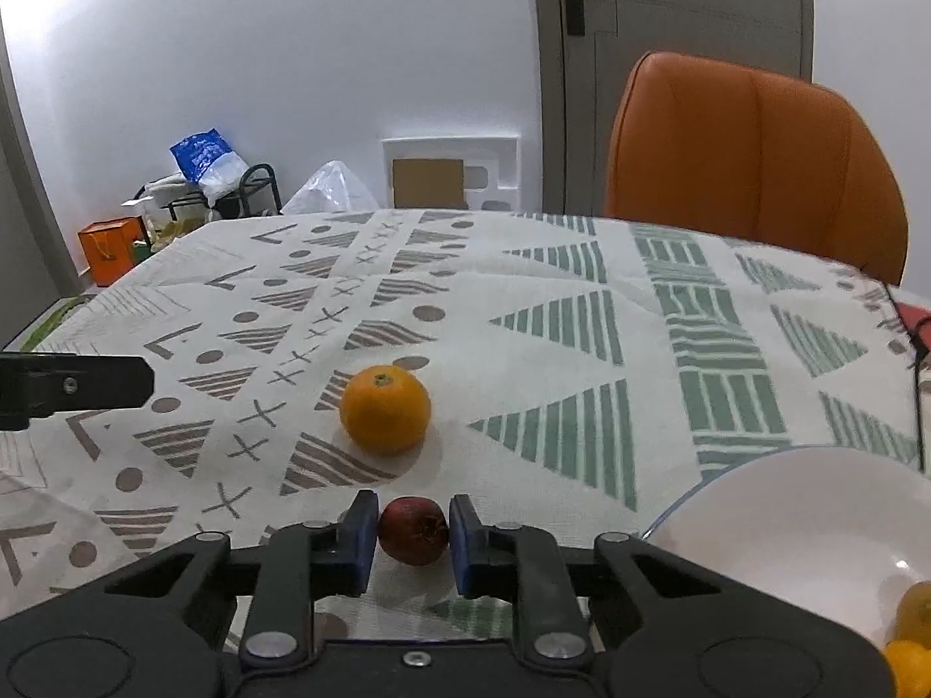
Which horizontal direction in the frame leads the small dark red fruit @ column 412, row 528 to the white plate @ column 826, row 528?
right
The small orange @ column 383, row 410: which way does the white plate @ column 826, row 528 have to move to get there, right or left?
left
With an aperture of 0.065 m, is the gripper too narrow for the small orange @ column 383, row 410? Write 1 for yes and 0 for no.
0
